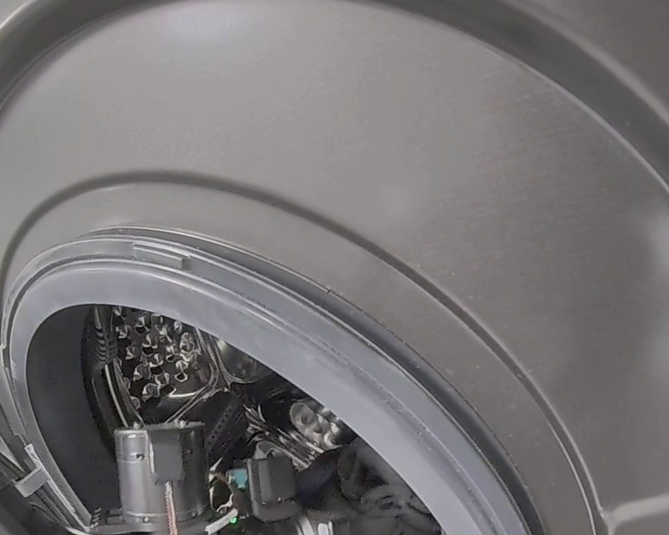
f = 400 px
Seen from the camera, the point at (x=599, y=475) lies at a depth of 74 millimeters.
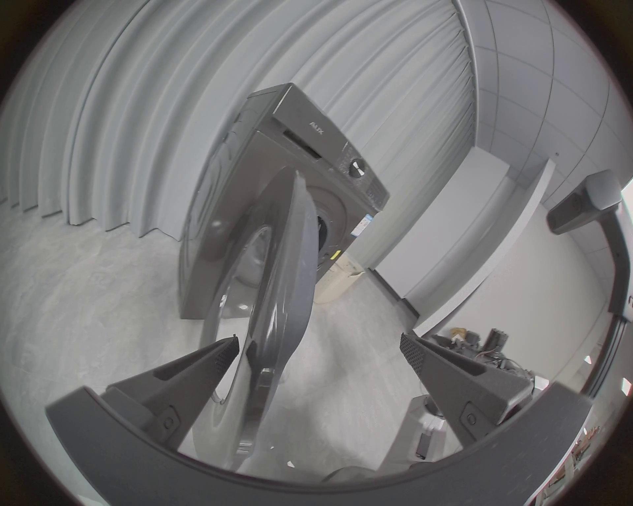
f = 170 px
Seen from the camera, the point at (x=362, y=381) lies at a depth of 875 millimeters.
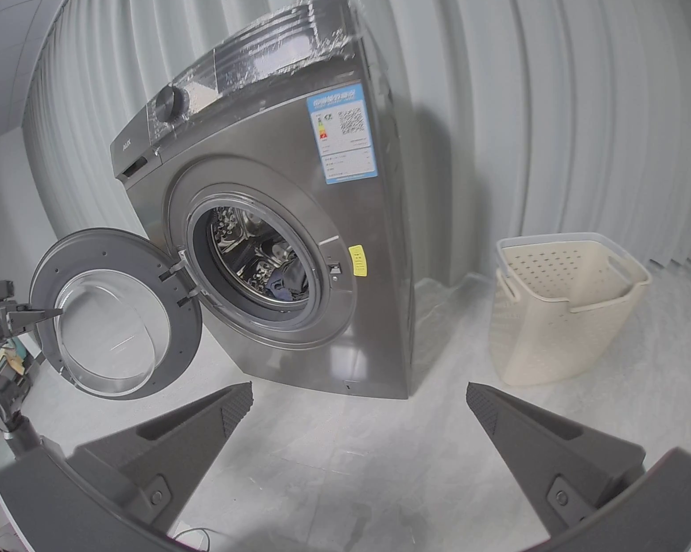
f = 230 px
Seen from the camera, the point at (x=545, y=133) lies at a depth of 525 millimeters.
